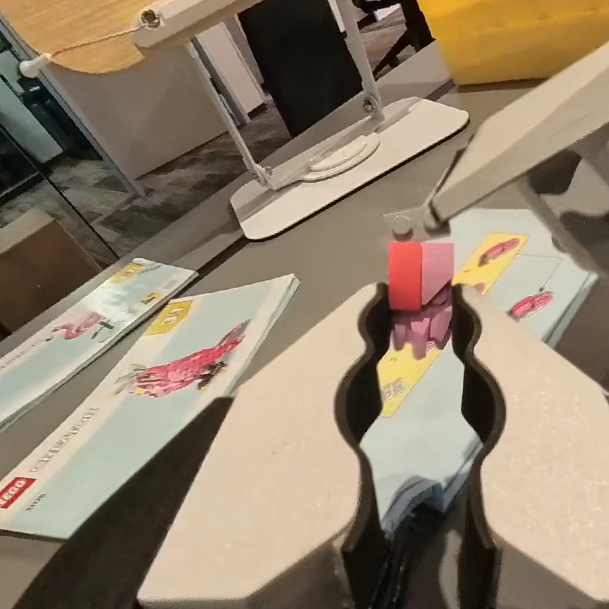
Q: Tell me if the spot at <114, 248> is farther away than the spot at <7, 286>.
A: yes
Q: Estimate how far from the lens the spot at <509, 566> is. Reply in plain English.
A: Measured from the camera, the spot at <509, 566> is 6.2 cm away.
Q: How far is the spot at <557, 120> located from the spot at <102, 13>? Reply in plain English.
A: distance from the spot at <557, 120> to the spot at <102, 13> is roughly 40.3 cm
Q: Distance from the spot at <7, 286> to the spot at <302, 259>? Reply in plain English.
A: The vector from the spot at <302, 259> to the spot at <7, 286> has a length of 263.0 cm.
Q: What's the camera depth reading for the spot at <545, 13>? Reply in plain English.
A: Measured from the camera, the spot at <545, 13> is 42.6 cm away.
Q: The spot at <102, 13> is how far from the camera? Reply in plain English.
A: The distance between the camera and the spot at <102, 13> comes out to 43.8 cm.
Q: Estimate how far from the lens the spot at <557, 120> is. Reply in plain English.
A: Relative to the camera, the spot at <557, 120> sits at a depth of 11.8 cm.
Q: Report the depth value at the spot at <302, 259>. Reply in plain English.
A: Seen from the camera, the spot at <302, 259> lies at a depth of 41.8 cm.
